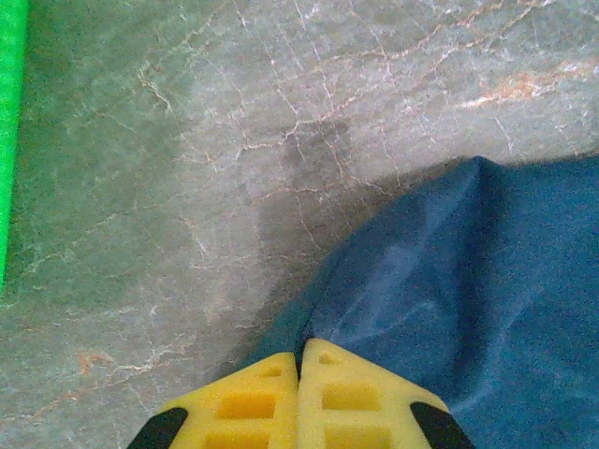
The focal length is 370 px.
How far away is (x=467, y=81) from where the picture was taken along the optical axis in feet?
0.500

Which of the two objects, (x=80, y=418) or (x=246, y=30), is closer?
(x=246, y=30)

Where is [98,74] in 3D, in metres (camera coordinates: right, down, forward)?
(-0.086, -0.066, 0.160)

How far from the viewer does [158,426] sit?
2.32 inches

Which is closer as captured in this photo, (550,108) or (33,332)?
(550,108)

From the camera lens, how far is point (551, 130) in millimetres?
154

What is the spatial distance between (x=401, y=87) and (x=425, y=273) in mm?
83

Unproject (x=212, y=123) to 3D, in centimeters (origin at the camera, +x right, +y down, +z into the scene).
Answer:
(-3.6, -4.5, 16.2)

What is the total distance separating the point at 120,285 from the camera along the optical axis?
0.180 m

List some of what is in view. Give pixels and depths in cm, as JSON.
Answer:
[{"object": "cloth", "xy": [449, 281], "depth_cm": 17.1}]

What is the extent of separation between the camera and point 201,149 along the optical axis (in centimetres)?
16.4

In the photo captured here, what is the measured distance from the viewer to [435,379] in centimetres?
17.8

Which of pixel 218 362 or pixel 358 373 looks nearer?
pixel 358 373

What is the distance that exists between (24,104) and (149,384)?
14.7 cm

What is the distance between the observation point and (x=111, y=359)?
0.188 m

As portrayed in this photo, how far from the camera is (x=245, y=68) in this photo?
15.6cm

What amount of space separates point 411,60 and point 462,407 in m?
0.162

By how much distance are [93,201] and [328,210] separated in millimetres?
111
